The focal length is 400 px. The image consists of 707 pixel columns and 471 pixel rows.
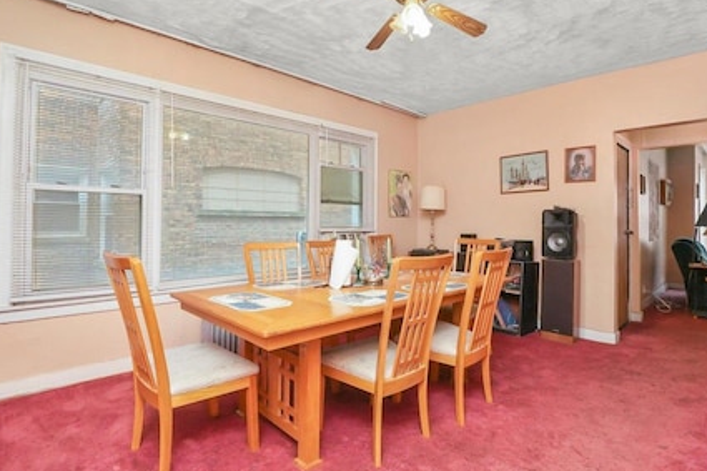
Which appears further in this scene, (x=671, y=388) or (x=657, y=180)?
(x=657, y=180)

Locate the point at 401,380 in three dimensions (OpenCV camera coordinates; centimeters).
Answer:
(23, 70, 199)

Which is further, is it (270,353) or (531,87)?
(531,87)

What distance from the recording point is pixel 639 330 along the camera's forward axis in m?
4.43

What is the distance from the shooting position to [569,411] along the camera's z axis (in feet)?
8.18

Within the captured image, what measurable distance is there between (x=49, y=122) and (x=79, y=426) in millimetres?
1935

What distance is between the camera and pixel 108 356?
2.90 m

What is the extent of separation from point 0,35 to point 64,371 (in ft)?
7.19

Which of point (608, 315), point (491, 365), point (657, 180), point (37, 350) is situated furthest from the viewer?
point (657, 180)

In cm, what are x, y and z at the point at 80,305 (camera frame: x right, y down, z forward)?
(-189, 48, 276)

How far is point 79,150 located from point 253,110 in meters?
1.46

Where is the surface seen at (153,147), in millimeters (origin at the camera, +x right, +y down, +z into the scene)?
(-1551, -690, 3076)

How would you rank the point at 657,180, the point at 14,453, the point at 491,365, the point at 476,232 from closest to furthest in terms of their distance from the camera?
the point at 14,453, the point at 491,365, the point at 476,232, the point at 657,180

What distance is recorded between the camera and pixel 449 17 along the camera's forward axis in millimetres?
2281

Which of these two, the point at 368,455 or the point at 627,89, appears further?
the point at 627,89

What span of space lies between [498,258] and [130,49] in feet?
9.82

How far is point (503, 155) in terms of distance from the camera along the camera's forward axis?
464 centimetres

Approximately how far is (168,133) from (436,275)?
8.02 ft

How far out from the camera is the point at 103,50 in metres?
2.83

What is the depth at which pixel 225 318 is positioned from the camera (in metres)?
1.82

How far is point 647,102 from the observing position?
3.67 meters

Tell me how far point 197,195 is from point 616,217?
395 centimetres

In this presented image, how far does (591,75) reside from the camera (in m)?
3.94
